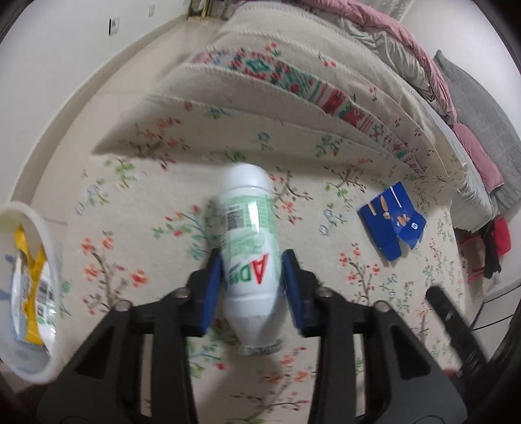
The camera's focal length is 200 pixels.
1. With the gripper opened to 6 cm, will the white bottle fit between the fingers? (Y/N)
Y
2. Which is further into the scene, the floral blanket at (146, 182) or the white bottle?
floral blanket
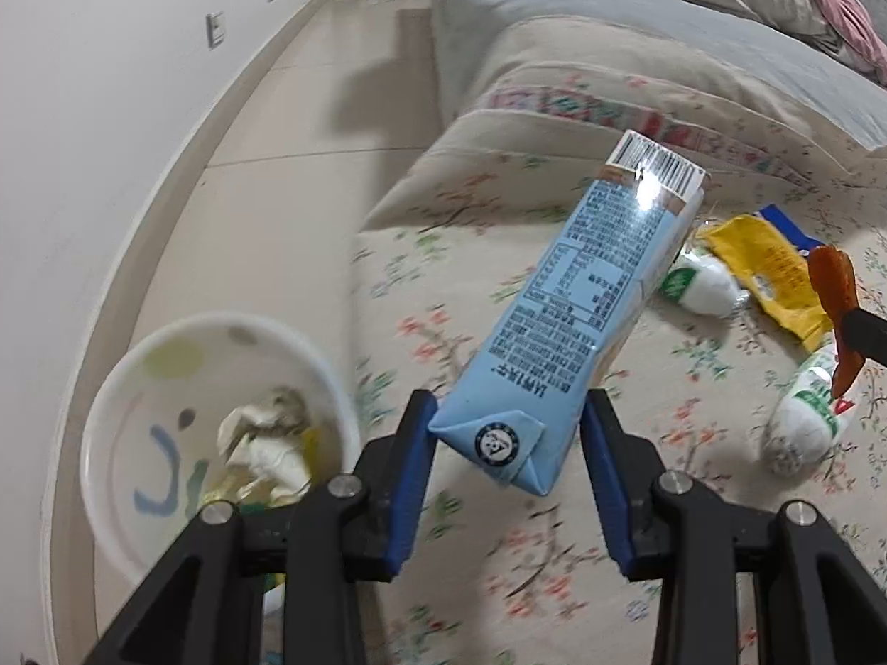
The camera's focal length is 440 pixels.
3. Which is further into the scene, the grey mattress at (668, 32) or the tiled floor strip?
tiled floor strip
